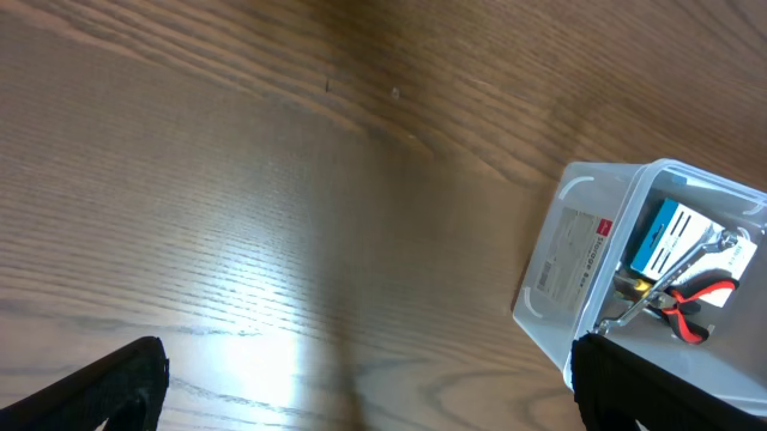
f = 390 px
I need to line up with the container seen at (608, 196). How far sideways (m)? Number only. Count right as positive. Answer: +0.170
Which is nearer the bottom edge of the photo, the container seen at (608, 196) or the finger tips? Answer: the finger tips
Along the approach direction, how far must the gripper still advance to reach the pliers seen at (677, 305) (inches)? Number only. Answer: 9.7
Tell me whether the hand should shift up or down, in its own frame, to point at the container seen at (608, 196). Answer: down
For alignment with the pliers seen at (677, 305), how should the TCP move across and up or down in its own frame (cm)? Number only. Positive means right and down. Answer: (+30.0, +18.5)
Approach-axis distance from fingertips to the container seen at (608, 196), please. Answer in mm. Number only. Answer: 202
